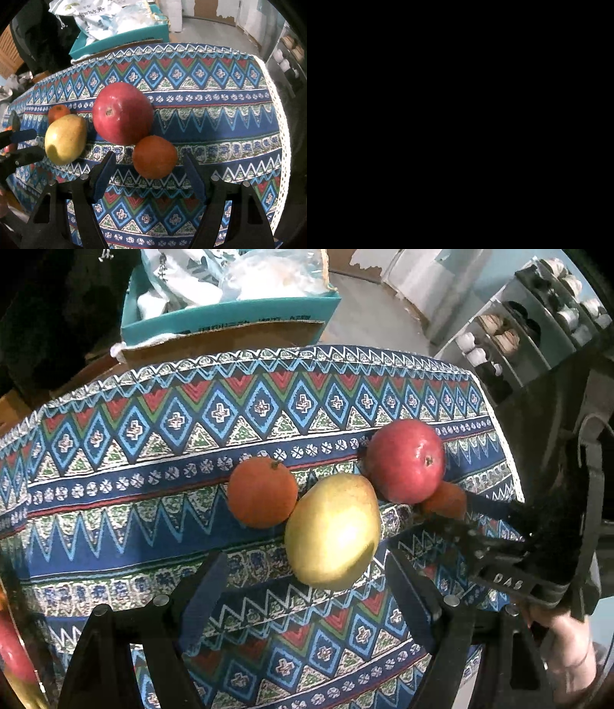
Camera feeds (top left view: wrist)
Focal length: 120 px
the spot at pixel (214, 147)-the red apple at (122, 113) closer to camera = red apple at (122, 113)
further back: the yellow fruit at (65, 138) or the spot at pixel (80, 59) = spot at pixel (80, 59)
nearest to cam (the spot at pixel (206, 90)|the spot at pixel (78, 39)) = spot at pixel (206, 90)
